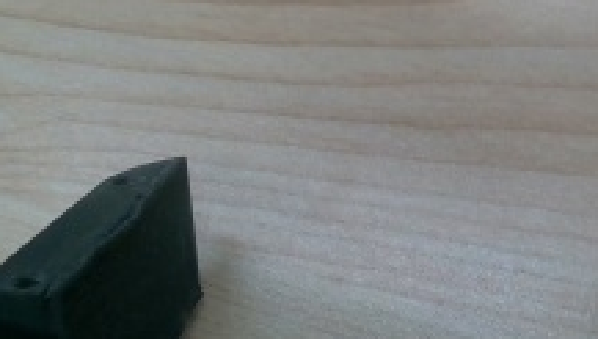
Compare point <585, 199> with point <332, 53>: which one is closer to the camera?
point <585, 199>
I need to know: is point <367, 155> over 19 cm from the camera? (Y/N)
N
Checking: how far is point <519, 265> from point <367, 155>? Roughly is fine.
3 cm
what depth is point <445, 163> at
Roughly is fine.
11 cm
